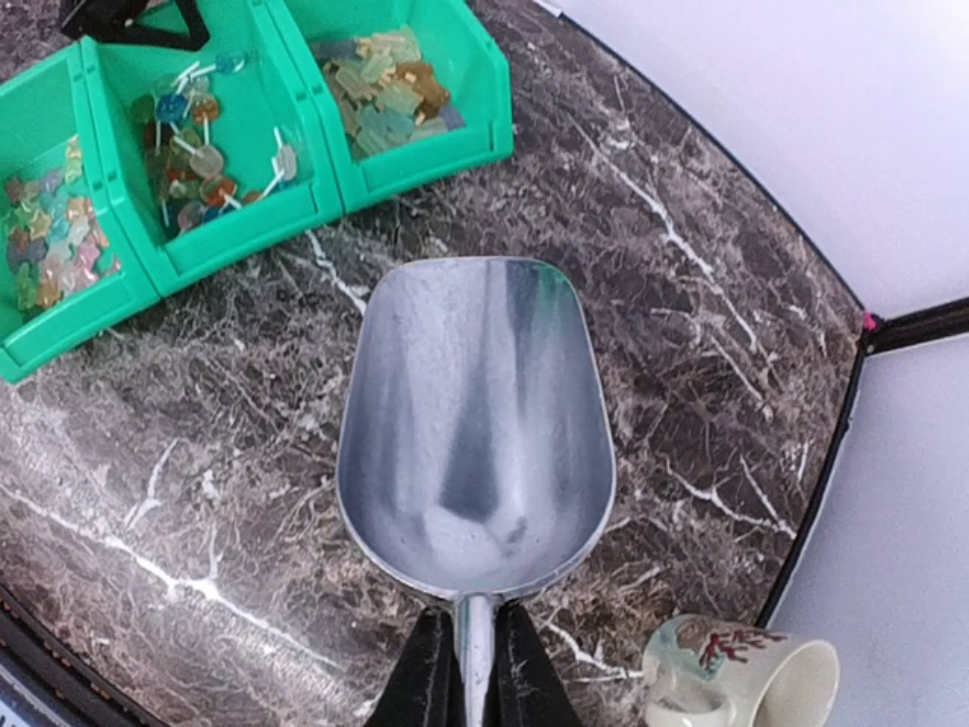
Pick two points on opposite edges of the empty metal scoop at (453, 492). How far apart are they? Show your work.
Physical size ≈ 5.6 cm
Endpoints: (339, 492), (613, 492)
Size in the image = 613 - 339 = 274 px
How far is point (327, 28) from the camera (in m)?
0.32
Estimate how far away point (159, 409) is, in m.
0.30
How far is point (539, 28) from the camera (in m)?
0.44
